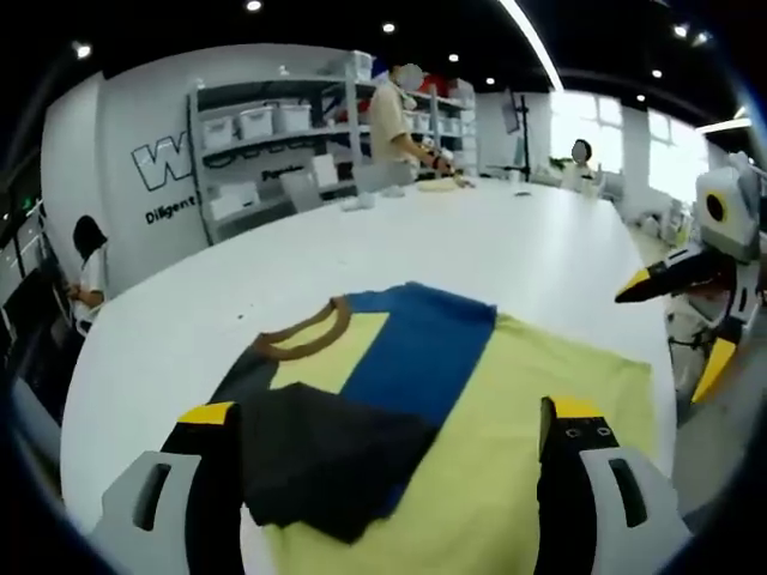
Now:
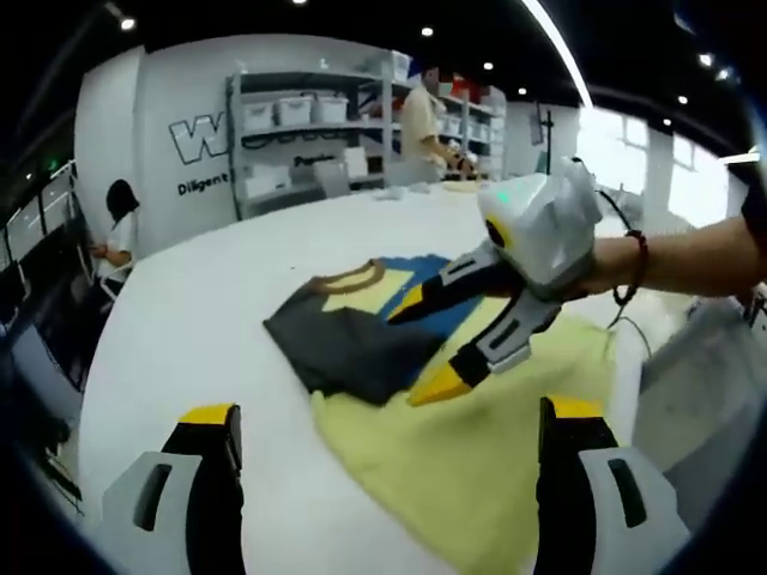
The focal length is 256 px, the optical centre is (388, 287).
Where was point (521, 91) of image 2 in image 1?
[490, 81]
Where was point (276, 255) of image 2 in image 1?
[226, 299]
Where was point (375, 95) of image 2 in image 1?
[339, 98]
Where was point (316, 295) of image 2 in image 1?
[264, 362]
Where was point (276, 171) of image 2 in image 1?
[243, 189]
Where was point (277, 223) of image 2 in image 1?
[235, 252]
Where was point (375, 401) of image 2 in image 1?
[345, 537]
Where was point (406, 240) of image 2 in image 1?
[378, 262]
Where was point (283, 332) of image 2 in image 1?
hidden
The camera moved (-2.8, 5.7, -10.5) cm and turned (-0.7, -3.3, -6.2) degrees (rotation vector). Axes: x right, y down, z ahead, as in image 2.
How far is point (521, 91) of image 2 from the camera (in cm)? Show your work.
In image 1: (490, 81)
Lens distortion: too large to triangulate
Depth ≈ 390.3 cm
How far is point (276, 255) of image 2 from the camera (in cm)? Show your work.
In image 1: (226, 299)
Lens distortion: too large to triangulate
Depth ≈ 53.5 cm
